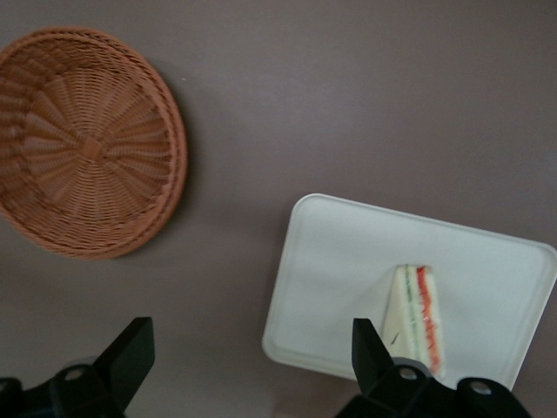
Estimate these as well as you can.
the basket at x=83, y=144 alignment move from the tool axis ... 26.4 cm left, 9.7 cm up
gripper tip distance to the sandwich at x=417, y=316 ... 35.0 cm
gap fingertips the tray at x=331, y=262 ... 33.6 cm
